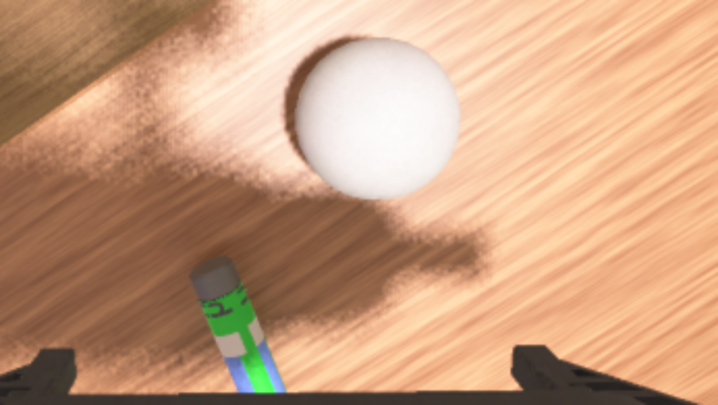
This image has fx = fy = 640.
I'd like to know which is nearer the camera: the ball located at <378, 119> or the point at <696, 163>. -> ball located at <378, 119>
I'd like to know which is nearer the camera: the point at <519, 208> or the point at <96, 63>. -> point at <519, 208>
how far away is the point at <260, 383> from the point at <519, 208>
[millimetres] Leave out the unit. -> 126
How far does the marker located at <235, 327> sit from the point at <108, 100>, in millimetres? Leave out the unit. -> 100
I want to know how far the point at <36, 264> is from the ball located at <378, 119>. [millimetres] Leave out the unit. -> 151
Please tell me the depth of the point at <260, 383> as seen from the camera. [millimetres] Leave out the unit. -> 251
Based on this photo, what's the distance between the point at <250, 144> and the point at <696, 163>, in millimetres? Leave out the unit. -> 181
